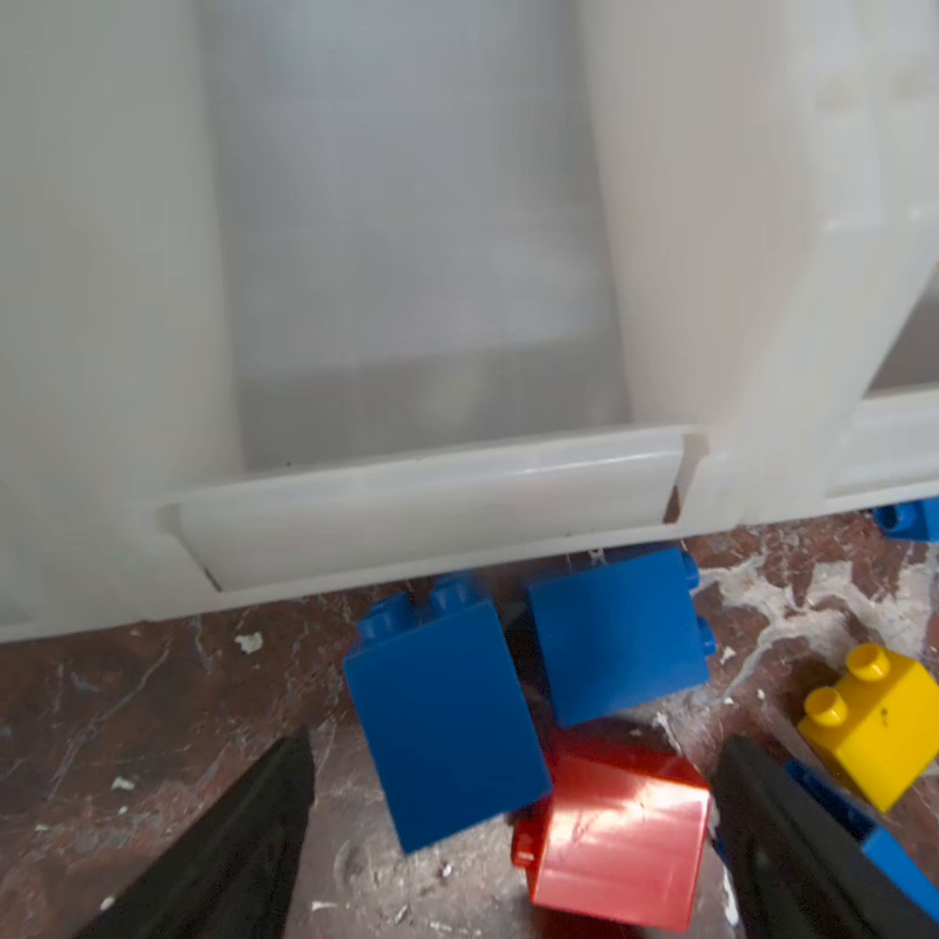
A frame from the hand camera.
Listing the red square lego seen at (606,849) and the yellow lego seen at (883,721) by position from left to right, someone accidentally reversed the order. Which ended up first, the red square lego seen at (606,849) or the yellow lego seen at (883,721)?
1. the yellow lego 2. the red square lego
1
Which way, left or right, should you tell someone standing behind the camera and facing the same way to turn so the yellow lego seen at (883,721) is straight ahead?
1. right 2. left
1
